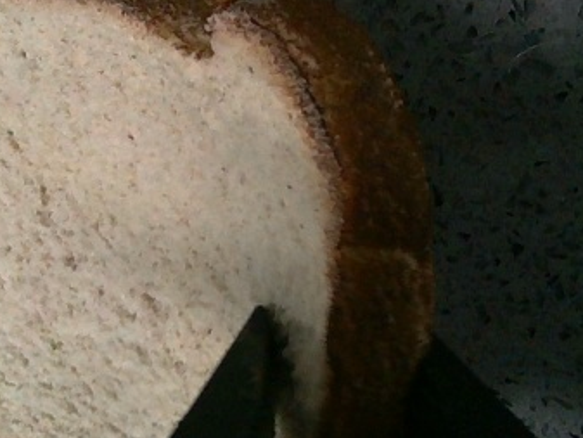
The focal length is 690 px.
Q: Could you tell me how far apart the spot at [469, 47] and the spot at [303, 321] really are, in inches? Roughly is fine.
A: 2 inches
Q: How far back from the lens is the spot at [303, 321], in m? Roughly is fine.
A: 0.08 meters
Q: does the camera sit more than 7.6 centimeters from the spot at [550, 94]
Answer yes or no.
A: yes
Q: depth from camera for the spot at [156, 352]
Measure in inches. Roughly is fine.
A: 5 inches
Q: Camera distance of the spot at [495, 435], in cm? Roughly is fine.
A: 8 centimeters
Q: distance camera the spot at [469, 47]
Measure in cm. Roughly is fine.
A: 11 centimeters
